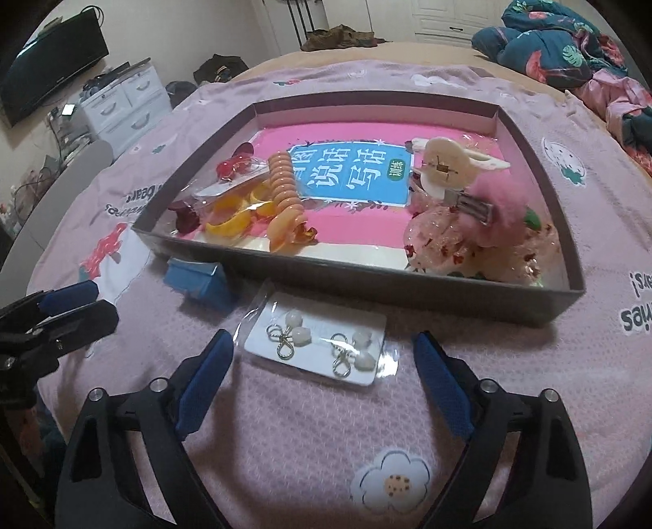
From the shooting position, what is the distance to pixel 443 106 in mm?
207

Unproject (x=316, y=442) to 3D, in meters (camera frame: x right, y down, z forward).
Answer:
(-0.003, 0.078, 0.091)

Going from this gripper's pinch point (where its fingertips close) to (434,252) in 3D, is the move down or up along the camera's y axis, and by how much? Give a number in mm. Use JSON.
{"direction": "up", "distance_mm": 44}

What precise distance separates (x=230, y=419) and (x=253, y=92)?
0.531 metres

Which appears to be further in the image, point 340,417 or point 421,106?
point 421,106

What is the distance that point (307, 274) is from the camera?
4.65 inches

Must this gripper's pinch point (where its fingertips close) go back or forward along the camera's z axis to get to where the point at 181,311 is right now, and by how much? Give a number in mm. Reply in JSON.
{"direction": "forward", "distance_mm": 19}

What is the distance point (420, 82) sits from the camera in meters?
0.309

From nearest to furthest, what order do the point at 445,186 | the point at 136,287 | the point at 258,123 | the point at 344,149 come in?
the point at 445,186
the point at 136,287
the point at 344,149
the point at 258,123

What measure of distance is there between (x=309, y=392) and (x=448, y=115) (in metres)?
0.285

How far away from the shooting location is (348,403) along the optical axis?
0.101 m

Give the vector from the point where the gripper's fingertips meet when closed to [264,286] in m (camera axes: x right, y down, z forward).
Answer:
(-0.036, -0.025, 0.017)

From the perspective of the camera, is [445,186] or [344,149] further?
[344,149]

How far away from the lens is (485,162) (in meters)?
0.120

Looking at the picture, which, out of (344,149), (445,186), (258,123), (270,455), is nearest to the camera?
(270,455)

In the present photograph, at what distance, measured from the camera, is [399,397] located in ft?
0.321

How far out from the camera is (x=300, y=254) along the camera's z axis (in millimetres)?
155

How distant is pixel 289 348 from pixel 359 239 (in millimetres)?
79

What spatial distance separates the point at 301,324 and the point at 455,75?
1.639 feet

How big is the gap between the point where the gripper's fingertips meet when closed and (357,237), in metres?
0.065

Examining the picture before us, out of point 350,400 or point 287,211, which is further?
point 287,211

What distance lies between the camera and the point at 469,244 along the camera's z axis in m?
0.104

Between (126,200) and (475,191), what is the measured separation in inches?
16.12

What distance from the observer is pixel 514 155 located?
0.517ft

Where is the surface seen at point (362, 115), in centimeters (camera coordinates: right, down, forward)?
(4.4, -17.4, 24.8)

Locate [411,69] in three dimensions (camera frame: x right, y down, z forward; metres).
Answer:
(0.172, -0.391, 0.356)

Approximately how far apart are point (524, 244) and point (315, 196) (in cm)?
14.7
